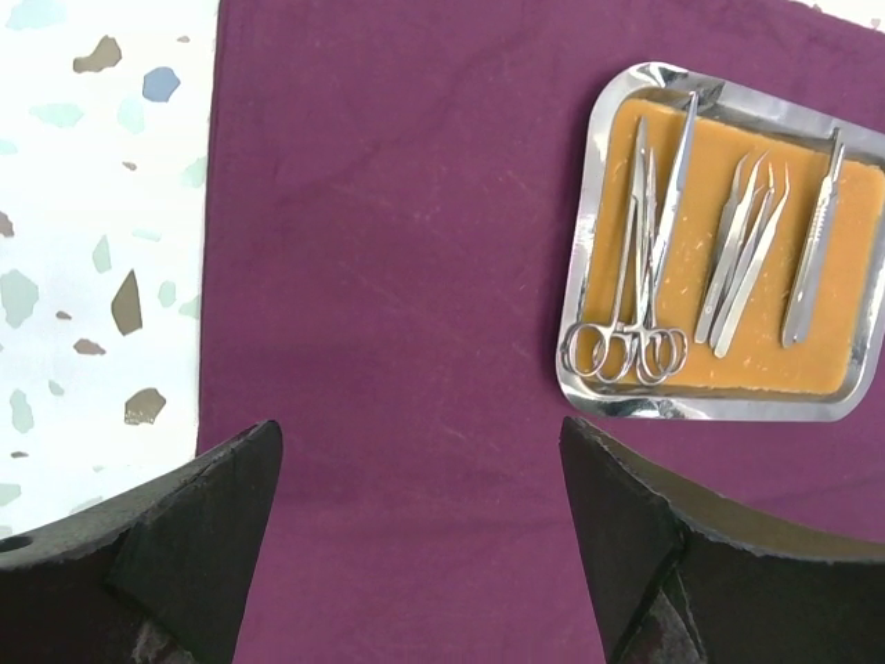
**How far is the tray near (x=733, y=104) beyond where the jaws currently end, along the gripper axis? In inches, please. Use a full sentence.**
The fingertips would draw level with the tray near (x=733, y=104) after a forward move of 8.6 inches.

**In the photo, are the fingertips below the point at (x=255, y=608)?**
No.

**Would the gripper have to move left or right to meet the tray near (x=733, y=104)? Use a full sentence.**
From the hand's current position, the tray near (x=733, y=104) is to the right.

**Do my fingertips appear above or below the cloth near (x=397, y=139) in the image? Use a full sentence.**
In the image, the fingertips are below the cloth near (x=397, y=139).

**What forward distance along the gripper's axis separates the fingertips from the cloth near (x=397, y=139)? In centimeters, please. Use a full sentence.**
The axial distance from the jaws to the cloth near (x=397, y=139) is 15.3 centimeters.

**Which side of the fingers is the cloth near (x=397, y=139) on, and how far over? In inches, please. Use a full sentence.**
For the fingers to line up with the cloth near (x=397, y=139), the hand should shift 0.6 inches left.

